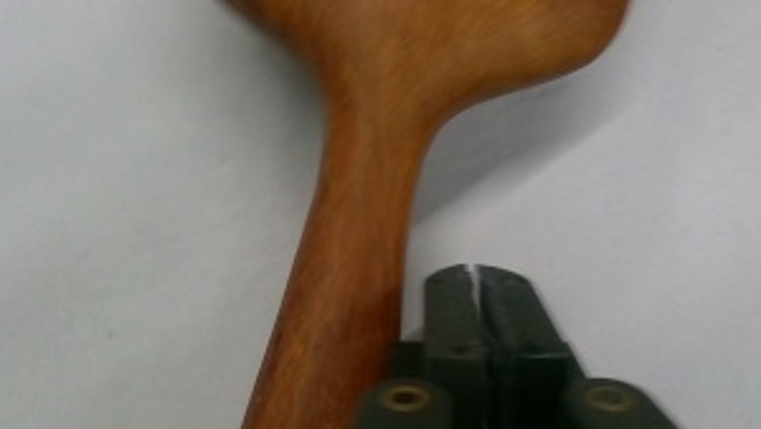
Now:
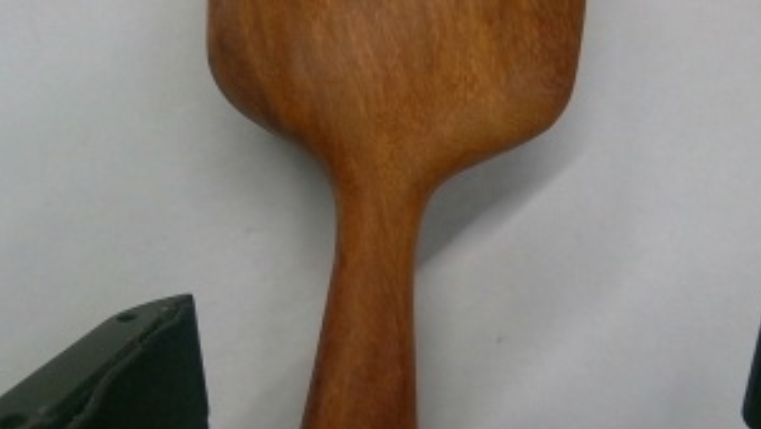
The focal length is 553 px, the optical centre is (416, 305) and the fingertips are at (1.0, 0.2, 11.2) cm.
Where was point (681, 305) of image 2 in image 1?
[722, 297]
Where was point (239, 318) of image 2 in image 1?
[201, 261]
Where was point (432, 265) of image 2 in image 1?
[434, 220]
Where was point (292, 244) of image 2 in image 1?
[273, 181]
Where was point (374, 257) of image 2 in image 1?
[363, 189]
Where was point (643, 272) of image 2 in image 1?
[682, 253]
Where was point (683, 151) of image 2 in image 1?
[740, 120]
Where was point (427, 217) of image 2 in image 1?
[434, 152]
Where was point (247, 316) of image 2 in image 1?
[210, 258]
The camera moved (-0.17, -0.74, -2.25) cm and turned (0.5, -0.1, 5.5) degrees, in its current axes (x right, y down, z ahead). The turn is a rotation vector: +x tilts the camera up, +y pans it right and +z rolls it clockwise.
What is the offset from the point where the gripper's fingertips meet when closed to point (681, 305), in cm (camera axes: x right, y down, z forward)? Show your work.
In image 1: (722, 297)
Lens distortion: small
With the camera's turn undone = (722, 297) rotated by (-0.5, 0.1, -5.5) degrees = (721, 272)
Parallax in x = 721 - 681 = 40 px
Pixels from centre = 721 - 416 = 305 px
Depth = (focal length * move right - pixels from centre * move ahead) / parallax = (553 * (-0.17) - 305 * (-2.25)) / 40 = (-94.01 - (-686.25)) / 40 = 592.24 / 40 = 14.8 cm
Right of the camera = (x - centre x) * depth / focal length = (681 - 416) * 14.8 / 553 = 7.1 cm
Down from the camera = (y - centre y) * depth / focal length = (305 - 305) * 14.8 / 553 = 0.0 cm
Offset = (right, down, depth) - fingertips = (7.1, 0.0, 14.8) - (1.0, 0.2, 11.2) = (6.1, -0.2, 3.6) cm
Would the fingertips close on that exact spot? no
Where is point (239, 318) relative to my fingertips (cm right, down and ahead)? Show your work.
In image 1: (201, 261)
Lens distortion: small
With the camera's turn undone = (201, 261) rotated by (-0.5, 0.1, -5.5) degrees = (199, 287)
Parallax in x = 199 - 239 = -40 px
Pixels from centre = 199 - 416 = -217 px
Depth = (focal length * move right - pixels from centre * move ahead) / parallax = (553 * (-0.17) - (-217) * (-2.25)) / (-40) = (-94.01 - 488.25) / (-40) = -582.26 / (-40) = 14.6 cm
Right of the camera = (x - centre x) * depth / focal length = (239 - 416) * 14.6 / 553 = -4.7 cm
Down from the camera = (y - centre y) * depth / focal length = (318 - 305) * 14.6 / 553 = 0.3 cm
Offset = (right, down, depth) - fingertips = (-4.7, 0.3, 14.6) - (1.0, 0.2, 11.2) = (-5.7, 0.1, 3.4) cm
Would the fingertips close on that exact spot? no
